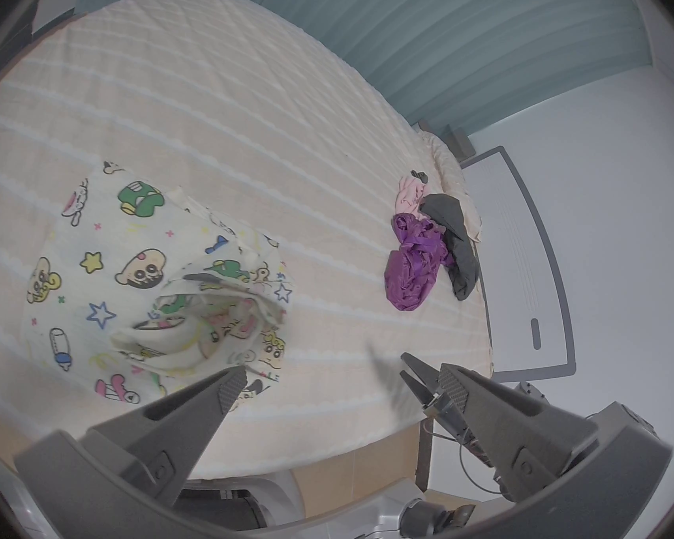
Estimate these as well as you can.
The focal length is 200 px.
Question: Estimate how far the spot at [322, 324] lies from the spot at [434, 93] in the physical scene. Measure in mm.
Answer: about 1650 millimetres

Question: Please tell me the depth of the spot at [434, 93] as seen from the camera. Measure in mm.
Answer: about 1051 millimetres

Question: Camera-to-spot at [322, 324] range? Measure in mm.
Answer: about 307 millimetres

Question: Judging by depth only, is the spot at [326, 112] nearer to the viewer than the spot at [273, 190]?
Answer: no

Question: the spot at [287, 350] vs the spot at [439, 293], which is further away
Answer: the spot at [439, 293]

